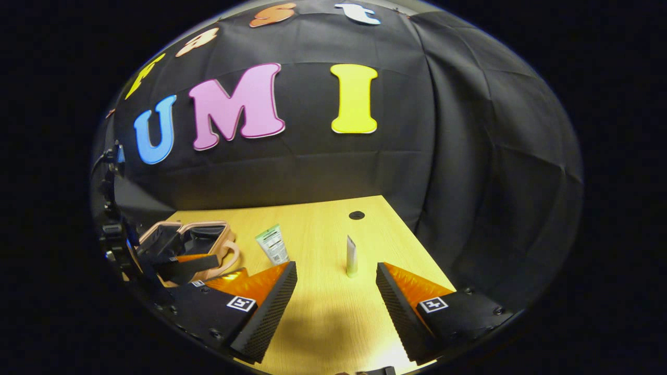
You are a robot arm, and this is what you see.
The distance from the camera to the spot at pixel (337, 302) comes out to 0.253 m.
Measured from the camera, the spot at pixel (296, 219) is 0.566 m away.
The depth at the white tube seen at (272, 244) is 0.291 m.
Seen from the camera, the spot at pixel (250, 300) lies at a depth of 0.067 m.
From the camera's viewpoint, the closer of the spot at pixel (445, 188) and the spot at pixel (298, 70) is the spot at pixel (298, 70).
